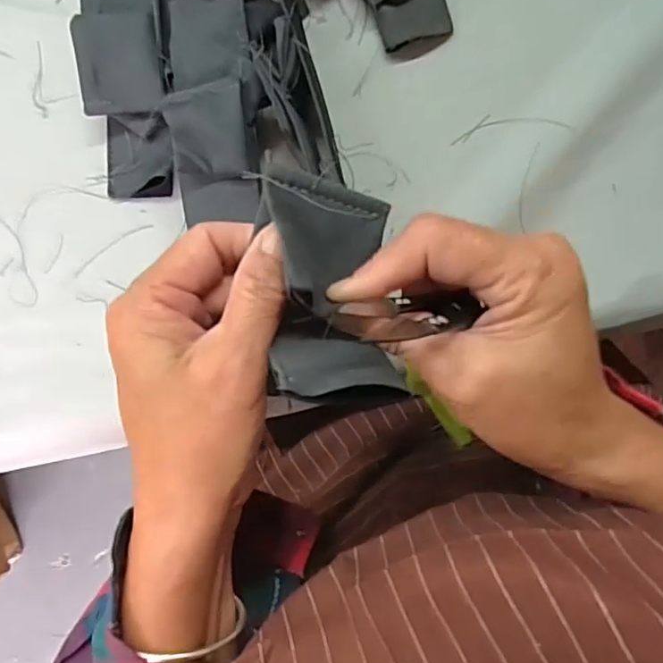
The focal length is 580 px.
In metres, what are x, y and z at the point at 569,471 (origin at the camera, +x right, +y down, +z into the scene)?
(0.087, 0.051, 0.212)

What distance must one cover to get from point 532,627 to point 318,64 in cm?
31.1

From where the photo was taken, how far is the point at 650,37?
1.124 ft

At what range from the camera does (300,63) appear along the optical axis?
30.7cm

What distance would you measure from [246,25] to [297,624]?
11.88 inches

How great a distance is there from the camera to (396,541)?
23.6 cm

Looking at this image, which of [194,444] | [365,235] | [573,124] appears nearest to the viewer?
[194,444]

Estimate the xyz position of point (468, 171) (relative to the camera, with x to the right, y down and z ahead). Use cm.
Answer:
(8.1, -9.4, 34.8)

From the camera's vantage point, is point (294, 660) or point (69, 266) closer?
point (294, 660)

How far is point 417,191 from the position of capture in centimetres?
34.8

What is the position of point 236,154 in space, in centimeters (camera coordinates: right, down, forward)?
(-5.1, -9.4, 31.5)

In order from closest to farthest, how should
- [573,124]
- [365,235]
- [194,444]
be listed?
[194,444], [365,235], [573,124]

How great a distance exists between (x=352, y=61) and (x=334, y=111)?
31mm

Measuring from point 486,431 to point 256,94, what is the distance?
0.221 m

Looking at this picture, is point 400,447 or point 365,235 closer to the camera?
point 365,235

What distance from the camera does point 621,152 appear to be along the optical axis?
34.5 centimetres

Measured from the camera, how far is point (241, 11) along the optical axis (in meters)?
0.328

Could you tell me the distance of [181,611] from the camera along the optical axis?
205 millimetres

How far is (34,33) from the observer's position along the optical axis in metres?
0.357

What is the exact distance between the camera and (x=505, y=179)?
13.55 inches

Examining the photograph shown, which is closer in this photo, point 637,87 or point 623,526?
point 623,526

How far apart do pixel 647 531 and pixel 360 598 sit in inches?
4.07

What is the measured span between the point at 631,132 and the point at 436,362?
0.235m
